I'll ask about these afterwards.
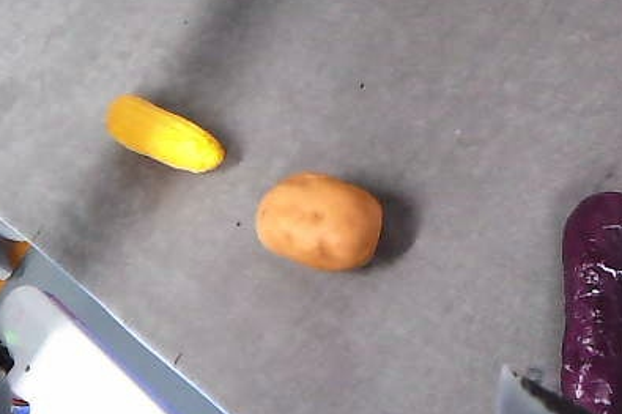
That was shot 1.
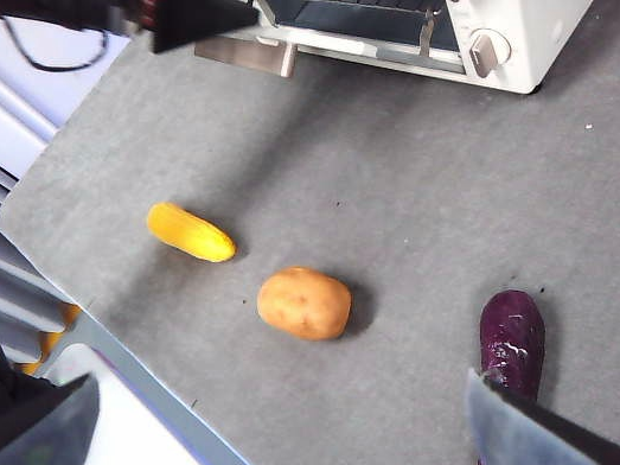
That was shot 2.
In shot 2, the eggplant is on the right.
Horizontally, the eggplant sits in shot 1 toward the right.
